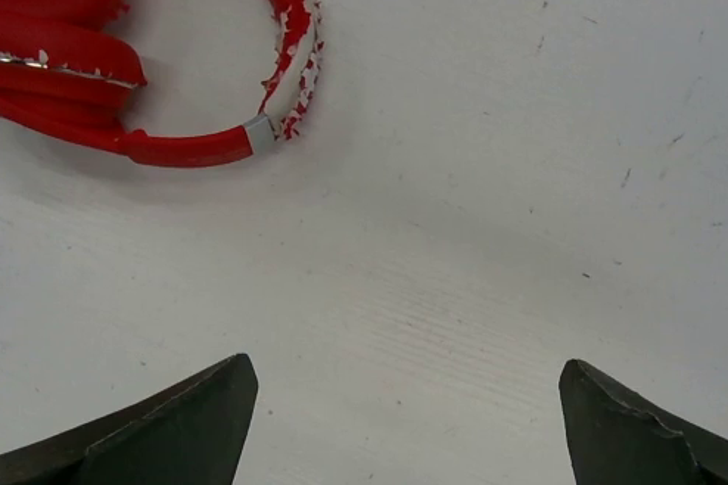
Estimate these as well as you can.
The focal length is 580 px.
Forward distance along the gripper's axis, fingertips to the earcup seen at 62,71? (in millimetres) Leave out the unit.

193

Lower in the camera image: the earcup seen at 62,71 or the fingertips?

the fingertips

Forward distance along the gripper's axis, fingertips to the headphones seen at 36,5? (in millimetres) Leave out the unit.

225

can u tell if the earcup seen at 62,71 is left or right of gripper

left

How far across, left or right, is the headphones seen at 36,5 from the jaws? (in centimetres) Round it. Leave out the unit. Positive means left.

20

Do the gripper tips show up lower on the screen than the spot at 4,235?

yes

